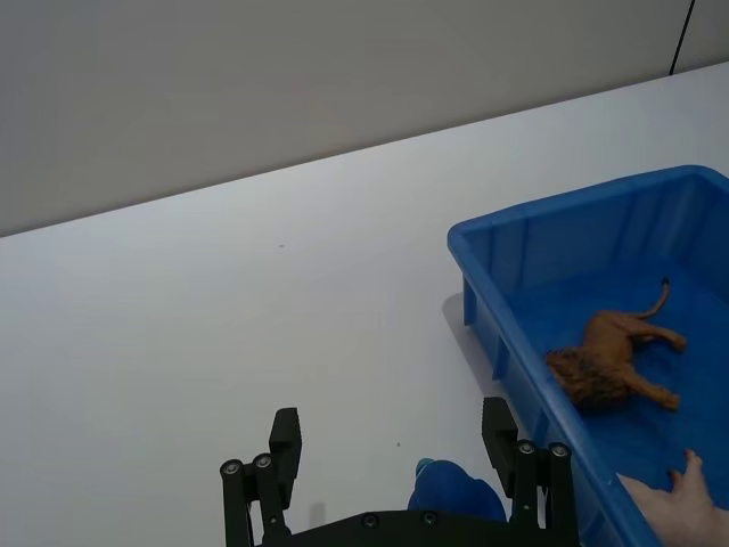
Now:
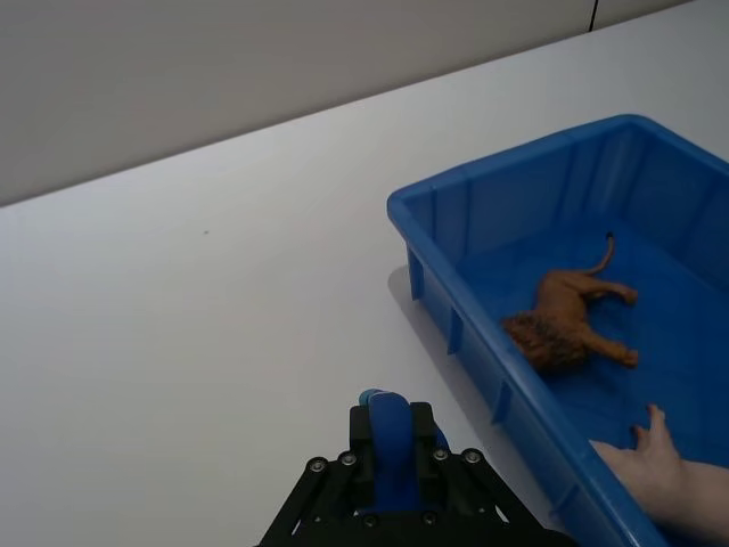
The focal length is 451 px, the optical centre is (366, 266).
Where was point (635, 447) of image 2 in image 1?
[670, 490]
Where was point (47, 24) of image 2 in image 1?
[167, 57]
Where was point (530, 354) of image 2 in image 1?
[570, 388]
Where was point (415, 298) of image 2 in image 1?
[466, 324]
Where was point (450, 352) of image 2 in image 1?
[495, 378]
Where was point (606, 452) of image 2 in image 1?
[635, 488]
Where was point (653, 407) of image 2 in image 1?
[690, 452]
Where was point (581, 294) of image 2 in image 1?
[629, 336]
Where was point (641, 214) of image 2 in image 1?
[701, 264]
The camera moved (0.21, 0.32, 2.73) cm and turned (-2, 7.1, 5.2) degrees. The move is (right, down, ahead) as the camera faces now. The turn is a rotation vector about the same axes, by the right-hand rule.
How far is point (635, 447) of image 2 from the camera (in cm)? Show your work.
Same point in image 1: (670, 490)
Lens distortion: small
Without the rotation = (670, 490) rotated by (2, -7.1, -5.2) degrees = (607, 432)
Parallax in x = 607 - 635 = -28 px
Pixels from centre = 607 - 366 = 241 px
Depth = (focal length * move right - pixels from centre * move ahead) / parallax = (451 * 0.21 - 241 * 2.73) / (-28) = (94.71 - 657.93) / (-28) = -563.22 / (-28) = 20.1 cm
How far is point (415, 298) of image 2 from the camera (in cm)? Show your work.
Same point in image 1: (466, 324)
Lens distortion: small
Without the rotation = (466, 324) rotated by (2, -7.1, -5.2) degrees = (412, 300)
Parallax in x = 412 - 415 = -3 px, too small to triangulate
Estimated depth ≈ 28.0 cm
